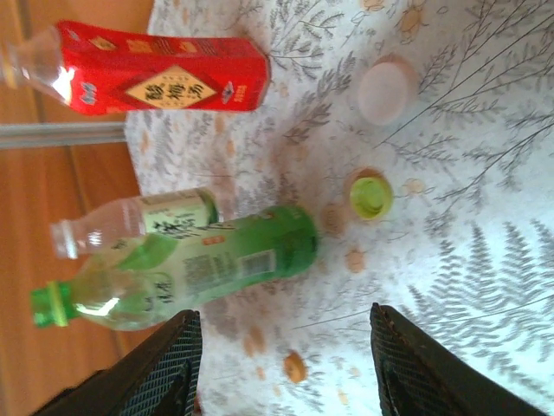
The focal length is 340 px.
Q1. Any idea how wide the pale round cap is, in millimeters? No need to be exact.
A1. about 41 millimeters

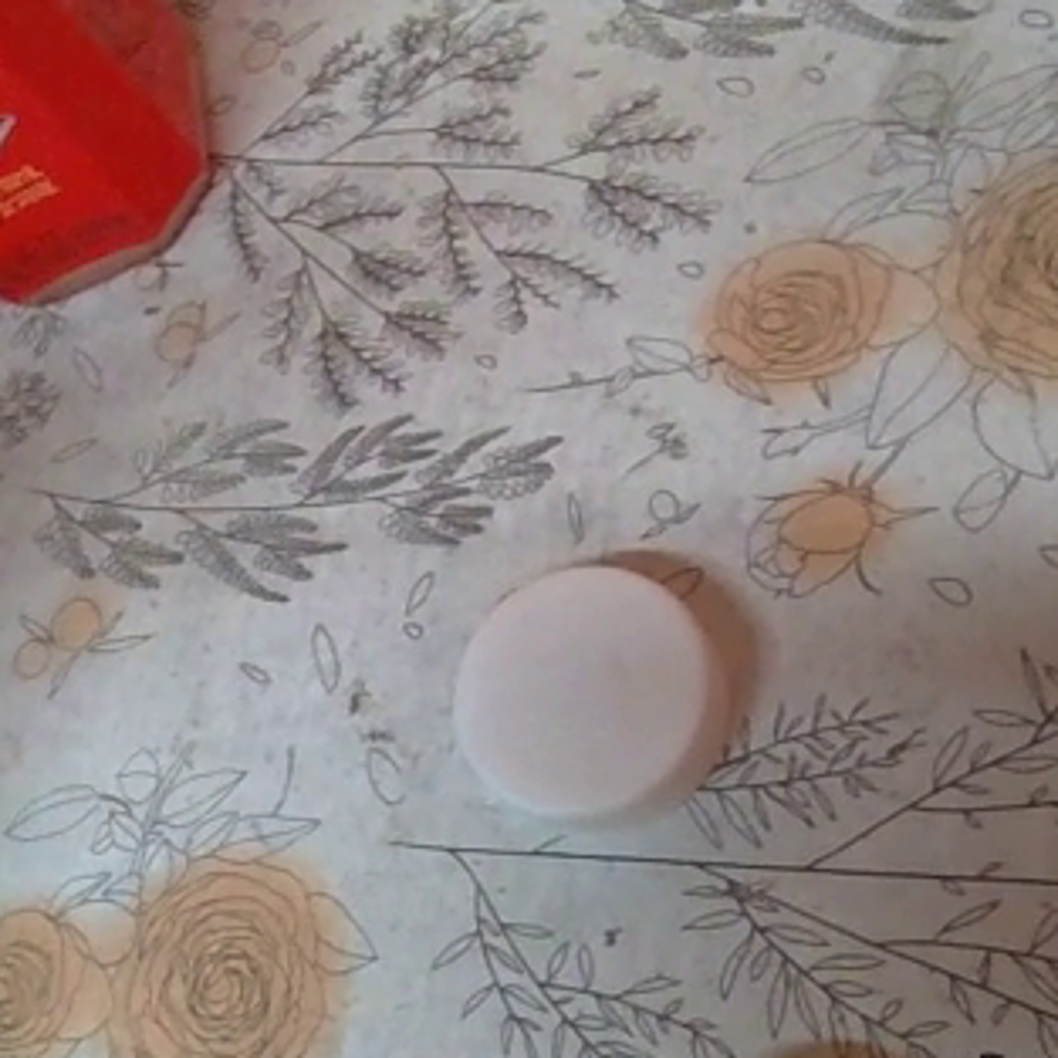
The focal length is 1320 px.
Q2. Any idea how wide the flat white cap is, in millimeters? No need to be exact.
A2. about 40 millimeters

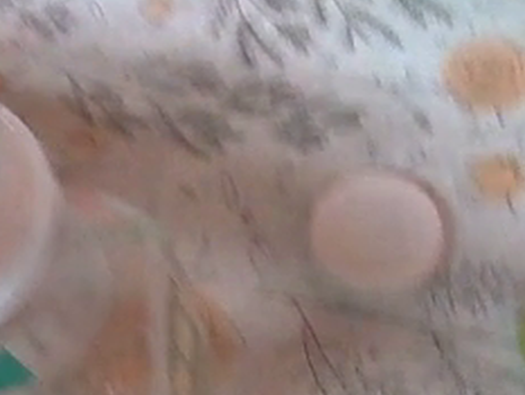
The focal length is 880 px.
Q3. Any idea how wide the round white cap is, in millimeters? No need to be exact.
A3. about 40 millimeters

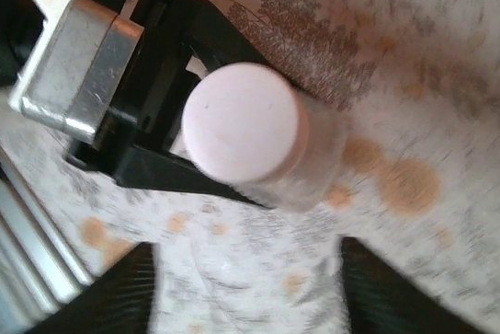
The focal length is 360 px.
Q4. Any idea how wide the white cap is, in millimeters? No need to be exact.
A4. about 40 millimeters

